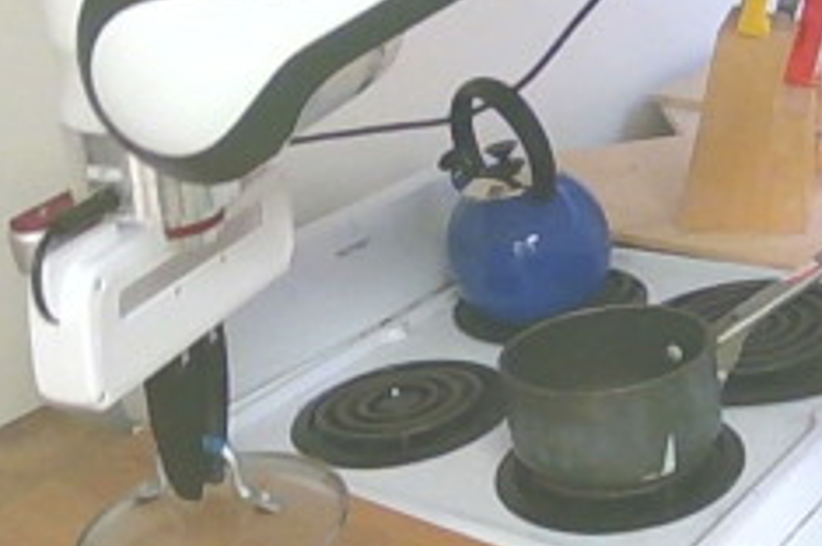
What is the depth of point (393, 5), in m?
0.560
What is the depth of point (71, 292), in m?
0.666
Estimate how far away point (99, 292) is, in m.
0.672
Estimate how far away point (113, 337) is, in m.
0.687
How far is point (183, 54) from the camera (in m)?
0.567
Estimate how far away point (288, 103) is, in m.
0.580
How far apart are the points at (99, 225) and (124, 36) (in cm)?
15.1
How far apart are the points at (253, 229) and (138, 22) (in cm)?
25.2
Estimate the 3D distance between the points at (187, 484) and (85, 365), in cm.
14.9
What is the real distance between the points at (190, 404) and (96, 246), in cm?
12.4
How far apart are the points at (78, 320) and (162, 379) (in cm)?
10.0
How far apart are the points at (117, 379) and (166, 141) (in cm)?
16.2
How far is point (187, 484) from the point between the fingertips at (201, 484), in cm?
1.2
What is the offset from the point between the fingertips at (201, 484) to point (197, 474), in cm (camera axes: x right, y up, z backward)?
0.3, 0.8, 1.8
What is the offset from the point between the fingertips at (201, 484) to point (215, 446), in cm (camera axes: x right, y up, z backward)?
1.0, 2.3, 0.8
